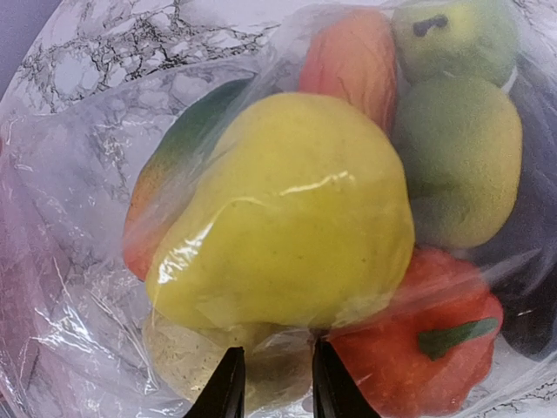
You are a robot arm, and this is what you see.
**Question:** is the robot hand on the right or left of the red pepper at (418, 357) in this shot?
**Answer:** left

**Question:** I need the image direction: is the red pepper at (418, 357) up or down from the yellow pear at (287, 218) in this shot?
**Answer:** down

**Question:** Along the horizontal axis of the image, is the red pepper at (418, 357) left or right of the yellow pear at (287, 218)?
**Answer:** right

